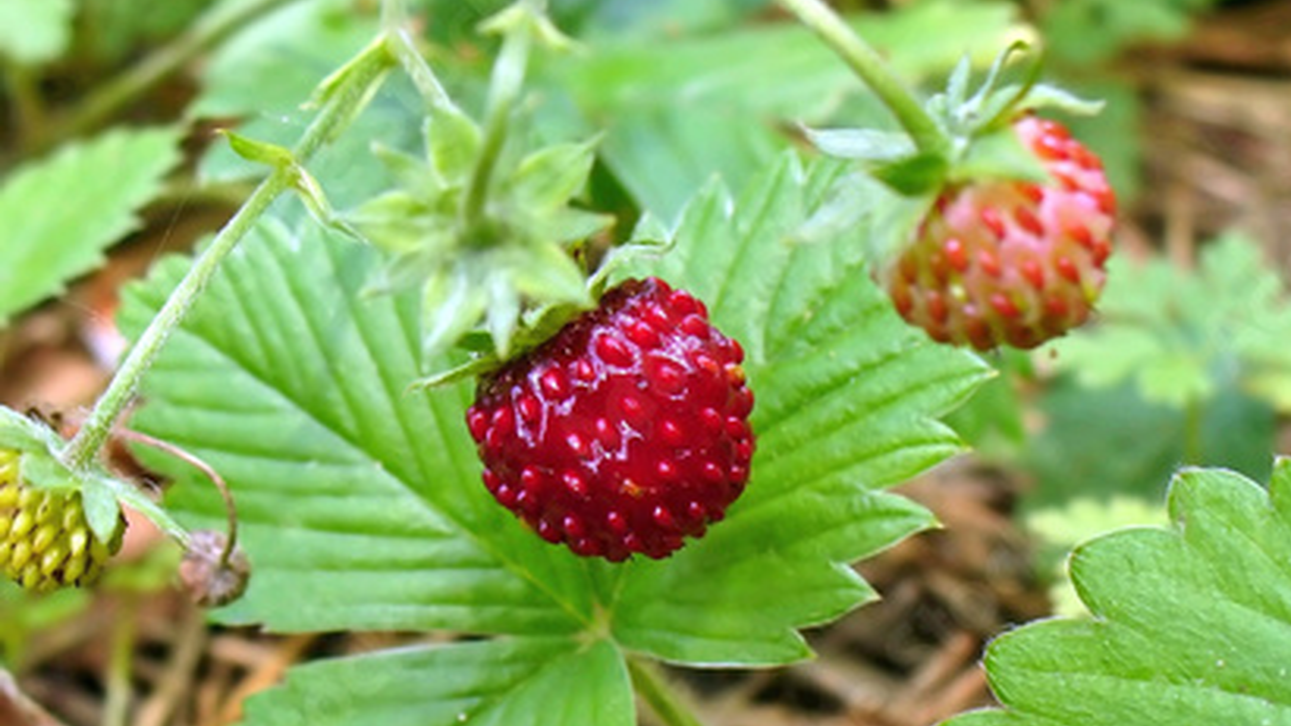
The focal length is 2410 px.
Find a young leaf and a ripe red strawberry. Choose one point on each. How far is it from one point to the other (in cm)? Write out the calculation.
Young leaf: at (425, 545), depth ≈ 12.4 cm
Ripe red strawberry: at (620, 425), depth ≈ 10.6 cm
Offset across the image ≈ 1.3 cm
Depth offset = 12.4 - 10.6 = 1.8 cm
Total distance = √(offset across the image² + depth offset²) = √(1.3² + 1.8²) = 2.2 cm
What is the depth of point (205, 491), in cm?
12.4
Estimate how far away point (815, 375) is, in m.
0.119
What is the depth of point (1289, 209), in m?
0.186
